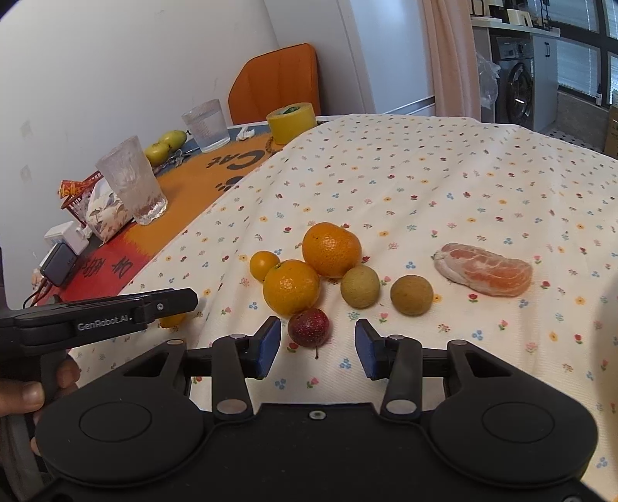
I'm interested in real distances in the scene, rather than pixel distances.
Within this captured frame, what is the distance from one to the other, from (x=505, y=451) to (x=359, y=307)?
0.514 feet

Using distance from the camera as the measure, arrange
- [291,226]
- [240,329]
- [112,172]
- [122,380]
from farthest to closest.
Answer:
[112,172] → [291,226] → [240,329] → [122,380]

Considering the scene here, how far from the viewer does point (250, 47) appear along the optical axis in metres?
0.996

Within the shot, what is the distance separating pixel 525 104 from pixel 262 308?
1.967 m

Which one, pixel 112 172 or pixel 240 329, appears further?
pixel 112 172

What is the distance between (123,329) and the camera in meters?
0.136

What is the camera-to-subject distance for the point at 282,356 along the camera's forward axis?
0.179m

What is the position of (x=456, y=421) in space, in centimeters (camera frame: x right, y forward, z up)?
(2.9, 4.8, -3.5)

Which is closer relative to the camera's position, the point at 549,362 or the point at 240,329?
the point at 549,362

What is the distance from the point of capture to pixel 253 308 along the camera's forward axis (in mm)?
214

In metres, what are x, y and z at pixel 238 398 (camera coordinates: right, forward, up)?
(-0.019, 0.059, -0.033)

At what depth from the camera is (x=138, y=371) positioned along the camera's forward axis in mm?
69

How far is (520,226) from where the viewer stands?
0.200m

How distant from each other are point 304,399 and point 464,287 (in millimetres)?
128

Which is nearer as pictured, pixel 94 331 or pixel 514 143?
pixel 94 331

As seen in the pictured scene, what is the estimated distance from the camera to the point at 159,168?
58.7 cm

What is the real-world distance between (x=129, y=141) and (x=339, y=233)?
0.342m

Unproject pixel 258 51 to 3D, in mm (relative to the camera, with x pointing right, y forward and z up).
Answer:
(-267, 1021, 901)

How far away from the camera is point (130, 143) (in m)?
0.322

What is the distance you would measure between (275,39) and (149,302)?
1.319m

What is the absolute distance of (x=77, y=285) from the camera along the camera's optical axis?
1.096ft

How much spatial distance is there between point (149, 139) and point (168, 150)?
522 mm

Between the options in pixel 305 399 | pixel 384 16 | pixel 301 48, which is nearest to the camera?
pixel 305 399
